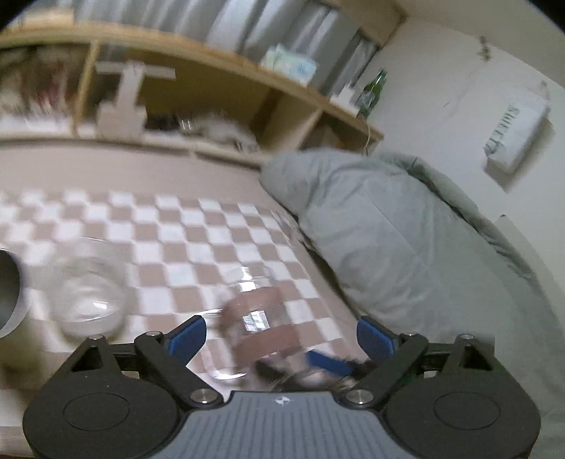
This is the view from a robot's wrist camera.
Q1. The point at (328, 360) vs the point at (299, 58): is the first one farther from the camera? Answer yes or no.
A1. no

Q2. What is the distance between the camera and the point at (91, 100)? I need it in centimeters.
A2. 45.9 cm

Q3. I need the actual distance from the point at (328, 360) to the point at (373, 341), not the on-screen one. I need it in centimeters.
A3. 14.6 cm

Q4. What depth would a depth sensor at the camera report for the point at (373, 341)? I need it in centimeters.
A4. 11.9 cm

Q5. Range to the point at (489, 204)? I need it in centimeters.
A5. 63.4 cm

Q6. Depth to the point at (404, 257), please. I need it in centimeters.
A6. 50.8 cm

Q7. Estimate depth: the point at (369, 329). I need it in centimeters.
A7. 12.5 cm

